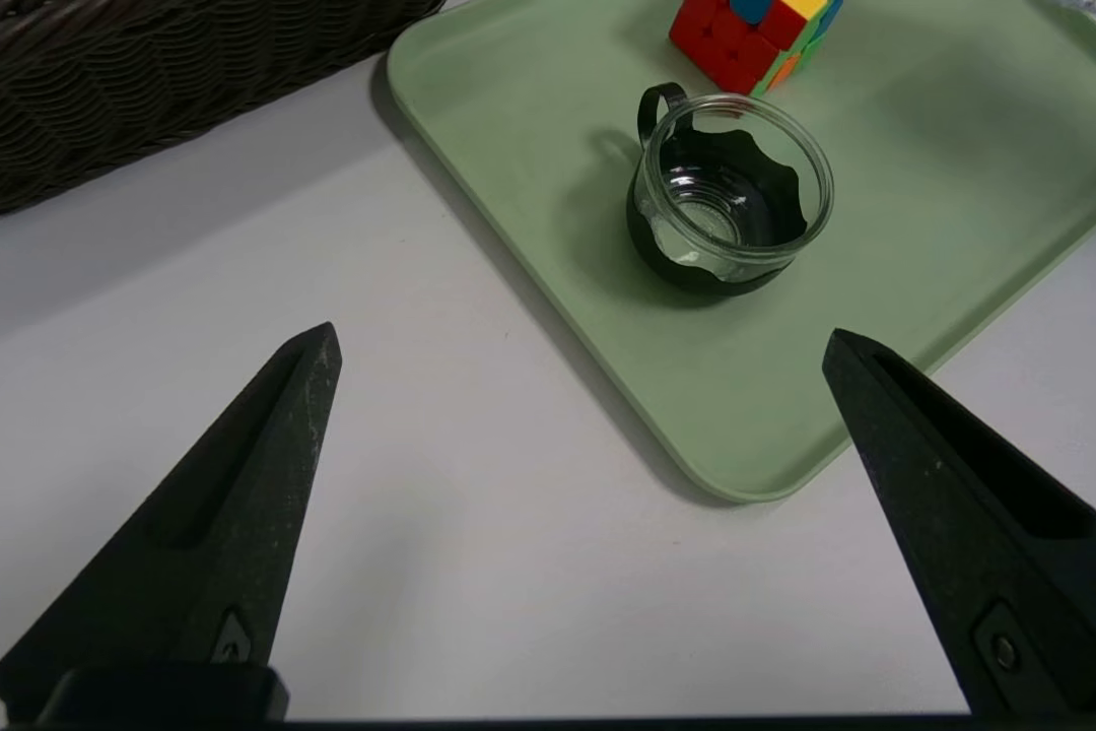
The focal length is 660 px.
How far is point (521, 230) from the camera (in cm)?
28.7
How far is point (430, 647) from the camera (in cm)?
22.5
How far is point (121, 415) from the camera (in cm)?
23.8
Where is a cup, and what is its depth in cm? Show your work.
Location: (731, 189)
Edges: (718, 296), (742, 96)
Size in the image = √((742 − 718)² + (296 − 96)²) = 201 px
Actual size ≈ 8.2 cm
Depth = focal length × actual size / size in the image = 660 × 8.2 / 201 = 26.9 cm
